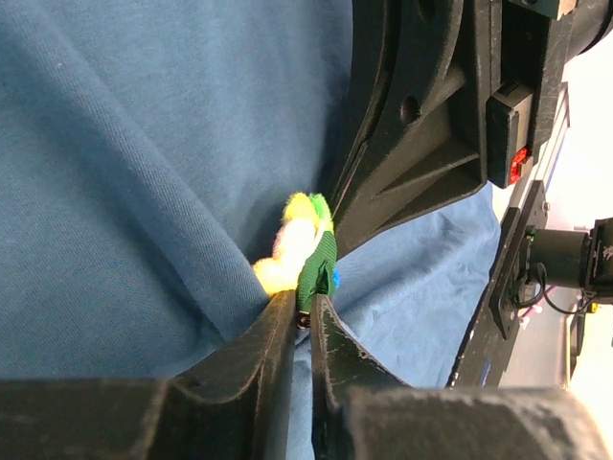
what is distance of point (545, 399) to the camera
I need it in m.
0.033 metres
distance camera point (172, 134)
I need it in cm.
13.5 centimetres
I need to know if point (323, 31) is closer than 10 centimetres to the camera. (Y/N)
N
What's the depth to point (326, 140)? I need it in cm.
19.2 centimetres
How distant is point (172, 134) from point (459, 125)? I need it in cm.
10.8 centimetres
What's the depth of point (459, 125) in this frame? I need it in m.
0.161 metres
